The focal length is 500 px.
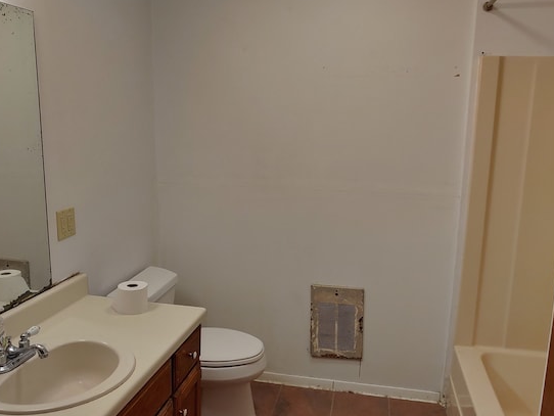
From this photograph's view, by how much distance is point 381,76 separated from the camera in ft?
8.27

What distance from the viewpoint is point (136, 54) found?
2.54 m

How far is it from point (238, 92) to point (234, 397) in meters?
1.57

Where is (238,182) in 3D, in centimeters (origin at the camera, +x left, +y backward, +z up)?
(21, -275, 14)

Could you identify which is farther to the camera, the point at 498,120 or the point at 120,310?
the point at 498,120

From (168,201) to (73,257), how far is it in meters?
0.86

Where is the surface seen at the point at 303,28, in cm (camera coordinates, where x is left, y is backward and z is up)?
(-13, -256, 91)

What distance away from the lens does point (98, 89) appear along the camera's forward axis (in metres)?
2.21

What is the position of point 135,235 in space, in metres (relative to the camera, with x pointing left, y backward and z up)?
(0.75, -2.61, -0.15)

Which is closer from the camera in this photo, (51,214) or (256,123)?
(51,214)

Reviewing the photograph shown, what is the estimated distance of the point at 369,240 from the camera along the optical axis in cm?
267

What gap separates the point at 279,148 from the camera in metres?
2.68

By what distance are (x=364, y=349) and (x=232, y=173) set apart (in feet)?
4.02

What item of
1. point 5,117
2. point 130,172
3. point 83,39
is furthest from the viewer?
point 130,172

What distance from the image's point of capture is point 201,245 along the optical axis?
2863 mm

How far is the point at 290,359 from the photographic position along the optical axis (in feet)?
9.47

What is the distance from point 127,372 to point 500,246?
1.91 meters

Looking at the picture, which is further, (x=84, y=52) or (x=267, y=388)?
(x=267, y=388)

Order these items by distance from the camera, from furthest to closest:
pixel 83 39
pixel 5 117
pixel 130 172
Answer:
pixel 130 172 > pixel 83 39 > pixel 5 117

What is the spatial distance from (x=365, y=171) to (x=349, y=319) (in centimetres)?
82

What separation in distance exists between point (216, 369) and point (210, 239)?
787 mm

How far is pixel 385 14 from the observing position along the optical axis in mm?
2476

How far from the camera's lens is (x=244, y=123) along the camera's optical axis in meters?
2.69
